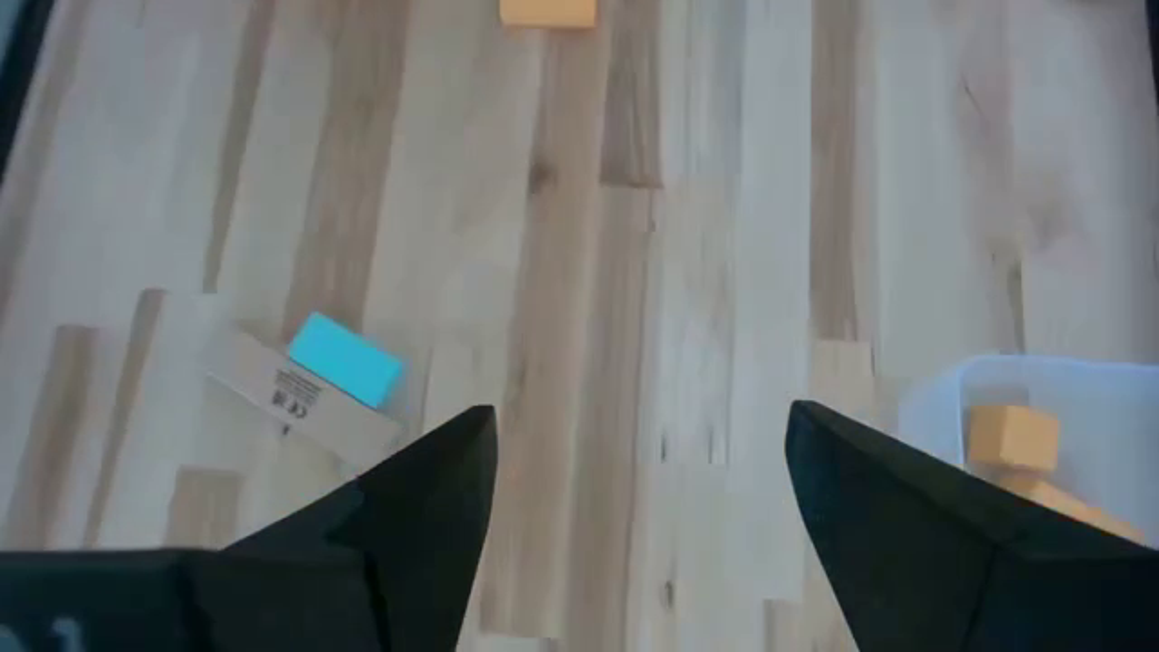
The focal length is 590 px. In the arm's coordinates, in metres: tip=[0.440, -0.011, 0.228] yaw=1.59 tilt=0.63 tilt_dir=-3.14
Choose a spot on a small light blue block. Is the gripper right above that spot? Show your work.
Small light blue block: pixel (332, 350)
Spot straight below the gripper: (597, 473)
Offset right in the image: about -0.150 m
Offset up in the image: about 0.066 m
Image right, in the arm's axes = (cos(yaw), sin(yaw)) = (cos(1.59), sin(1.59)) = (-0.019, 1.000)
Image up, in the arm's axes = (-sin(yaw), cos(yaw)) = (-1.000, -0.019)
Move = offset right * image right + offset up * image up = -0.150 * (-0.019, 1.000) + 0.066 * (-1.000, -0.019) = (-0.063, -0.151) m
Goal = tip + move = (0.440, -0.011) + (-0.063, -0.151) = (0.377, -0.162) m
Distance to move = sqrt((-0.063)^2 + (-0.151)^2) = 0.164 m
Lined up (within 0.02 m)? 0.164 >= 0.02, so no
